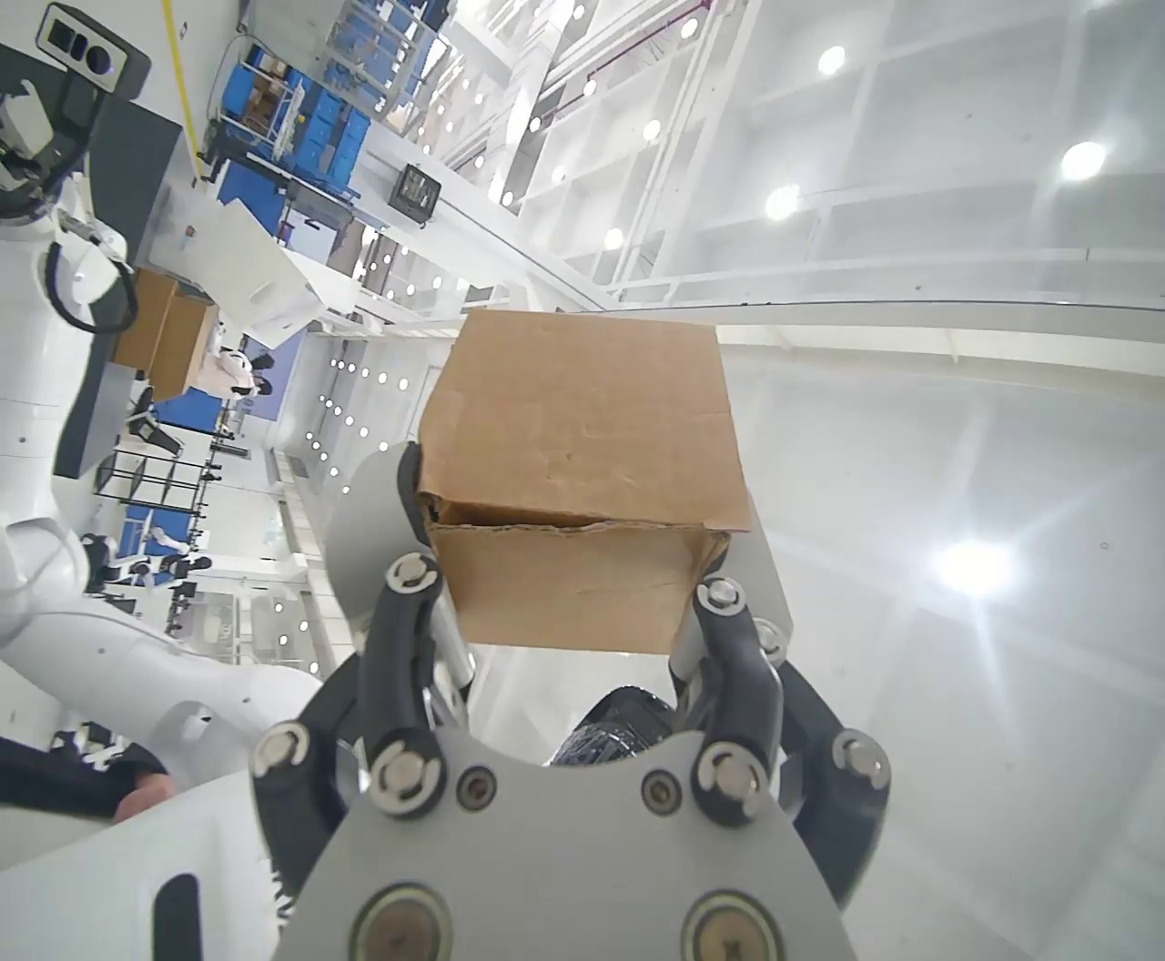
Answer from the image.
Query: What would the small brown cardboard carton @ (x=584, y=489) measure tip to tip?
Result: 9.9 centimeters.
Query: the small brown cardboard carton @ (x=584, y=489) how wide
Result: 7.1 centimeters.
